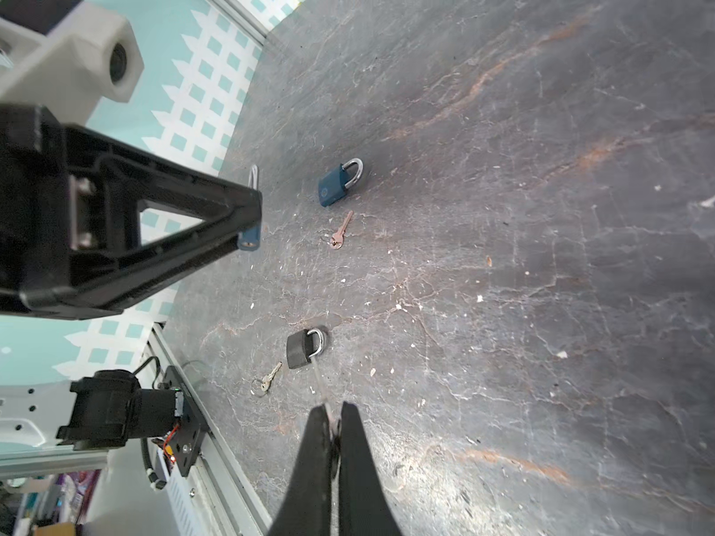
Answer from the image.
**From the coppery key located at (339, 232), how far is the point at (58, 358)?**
683 mm

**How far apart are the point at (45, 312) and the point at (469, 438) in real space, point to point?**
223 mm

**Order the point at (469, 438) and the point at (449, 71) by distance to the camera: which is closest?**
The point at (469, 438)

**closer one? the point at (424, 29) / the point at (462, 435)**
The point at (462, 435)

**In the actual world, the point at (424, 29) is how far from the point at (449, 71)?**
78 mm

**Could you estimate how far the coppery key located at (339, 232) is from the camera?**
324 mm

